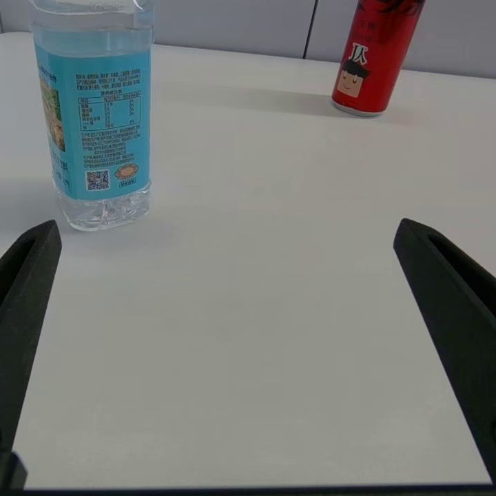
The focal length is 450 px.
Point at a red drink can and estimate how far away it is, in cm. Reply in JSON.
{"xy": [384, 21], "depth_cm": 39.6}
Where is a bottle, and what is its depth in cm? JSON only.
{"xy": [94, 33], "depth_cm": 21.1}
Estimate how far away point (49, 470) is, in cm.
17.0
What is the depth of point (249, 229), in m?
0.30
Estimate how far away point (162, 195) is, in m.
0.32
